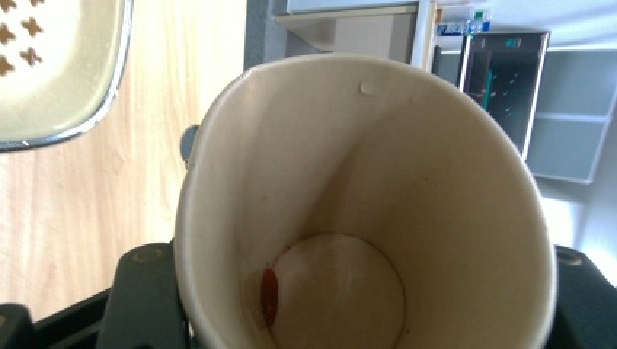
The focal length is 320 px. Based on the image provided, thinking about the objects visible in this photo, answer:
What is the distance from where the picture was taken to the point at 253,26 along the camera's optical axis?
139.1 centimetres

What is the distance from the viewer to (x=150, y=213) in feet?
1.071

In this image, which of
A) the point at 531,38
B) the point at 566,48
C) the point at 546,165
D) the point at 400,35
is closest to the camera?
the point at 400,35

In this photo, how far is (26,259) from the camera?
23.3cm

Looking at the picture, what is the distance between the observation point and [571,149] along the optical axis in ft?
5.300

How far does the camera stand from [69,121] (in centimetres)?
13.1

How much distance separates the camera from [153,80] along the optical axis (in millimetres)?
308

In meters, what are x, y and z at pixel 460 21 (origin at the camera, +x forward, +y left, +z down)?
(1.287, -0.627, -0.628)

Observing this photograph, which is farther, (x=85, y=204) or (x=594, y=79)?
(x=594, y=79)

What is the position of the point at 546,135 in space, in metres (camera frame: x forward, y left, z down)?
(1.652, -1.257, -0.201)

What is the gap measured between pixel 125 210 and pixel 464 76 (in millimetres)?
1681

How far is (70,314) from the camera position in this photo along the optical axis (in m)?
0.064

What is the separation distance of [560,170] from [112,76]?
6.821ft

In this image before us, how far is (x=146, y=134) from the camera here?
30.9 centimetres

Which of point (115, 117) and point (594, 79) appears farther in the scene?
point (594, 79)

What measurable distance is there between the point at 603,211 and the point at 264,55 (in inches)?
75.95

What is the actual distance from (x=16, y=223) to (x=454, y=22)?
150.5 centimetres
